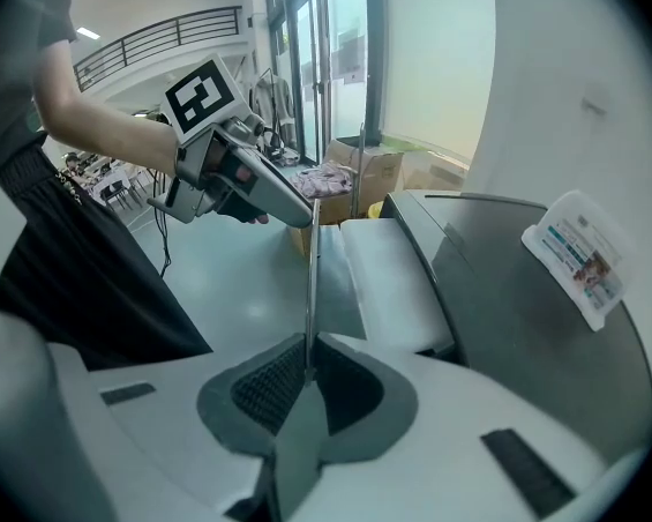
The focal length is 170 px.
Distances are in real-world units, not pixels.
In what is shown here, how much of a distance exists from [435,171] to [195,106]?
1517mm

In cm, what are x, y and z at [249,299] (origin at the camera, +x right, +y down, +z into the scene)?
(-47.7, 24.9, 102.5)

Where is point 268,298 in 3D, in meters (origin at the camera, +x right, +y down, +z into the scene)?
(-0.357, 0.238, 1.038)

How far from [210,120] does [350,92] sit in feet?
5.96

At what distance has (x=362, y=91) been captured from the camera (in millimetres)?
1070

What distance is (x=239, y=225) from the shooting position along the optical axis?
1.45 m

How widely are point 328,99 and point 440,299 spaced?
214.6 centimetres

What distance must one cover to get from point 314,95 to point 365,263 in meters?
2.33

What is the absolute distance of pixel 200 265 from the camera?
117.2 centimetres

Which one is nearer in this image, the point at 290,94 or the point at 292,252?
the point at 292,252

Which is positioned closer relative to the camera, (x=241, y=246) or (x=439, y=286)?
(x=439, y=286)

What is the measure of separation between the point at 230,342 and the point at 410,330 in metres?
1.03

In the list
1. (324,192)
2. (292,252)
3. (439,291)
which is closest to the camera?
(439,291)

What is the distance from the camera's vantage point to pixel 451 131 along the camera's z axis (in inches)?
29.39

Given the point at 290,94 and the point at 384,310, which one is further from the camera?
the point at 290,94

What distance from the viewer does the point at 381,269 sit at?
0.16 m

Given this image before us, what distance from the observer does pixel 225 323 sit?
36.16 inches

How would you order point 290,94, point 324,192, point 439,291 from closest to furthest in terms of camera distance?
point 439,291 → point 324,192 → point 290,94

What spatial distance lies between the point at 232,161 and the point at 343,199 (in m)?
0.91

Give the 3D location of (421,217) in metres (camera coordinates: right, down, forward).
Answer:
(0.114, -0.050, 0.188)

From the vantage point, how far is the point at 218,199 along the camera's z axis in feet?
0.57

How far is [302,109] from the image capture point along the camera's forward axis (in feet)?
6.29

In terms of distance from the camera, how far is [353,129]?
56.07 inches
